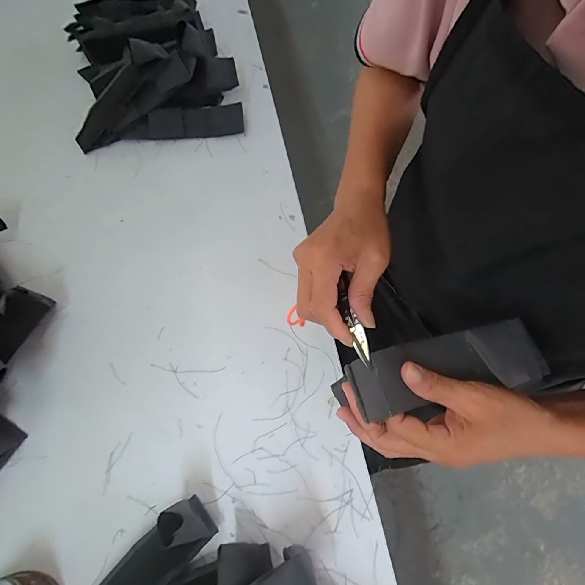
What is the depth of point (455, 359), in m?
0.224
